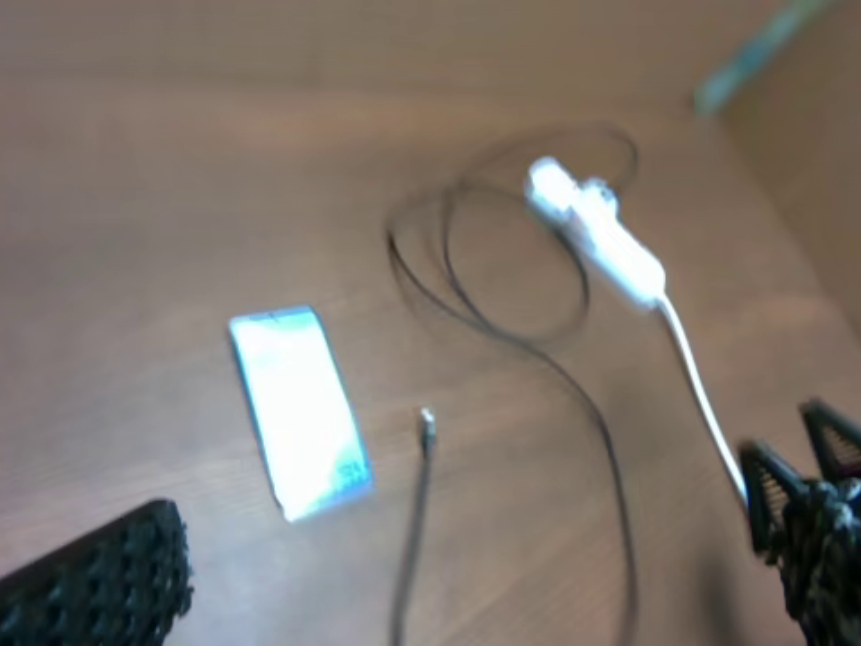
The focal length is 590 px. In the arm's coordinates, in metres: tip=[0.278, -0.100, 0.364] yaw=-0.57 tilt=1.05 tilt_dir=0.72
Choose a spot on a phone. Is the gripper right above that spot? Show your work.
Phone: pixel (314, 458)
Going straight down, the gripper lands at: (217, 627)
Error right in the image ≈ 0.047 m
Error up in the image ≈ 0.121 m
Image right, in the arm's axes = (cos(yaw), sin(yaw)) = (cos(-0.57), sin(-0.57)) = (0.842, -0.540)
Image up, in the arm's axes = (-sin(yaw), cos(yaw)) = (0.540, 0.842)
Move = error right × image right + error up × image up = 0.047 × (0.842, -0.540) + 0.121 × (0.540, 0.842) = (0.105, 0.077) m
New position = tip + move = (0.278, -0.100) + (0.105, 0.077) = (0.383, -0.023) m
Length of the move = √(0.105² + 0.077²) = 0.130 m
Lined up (within 0.02 m)? 0.130 ≥ 0.02, so no
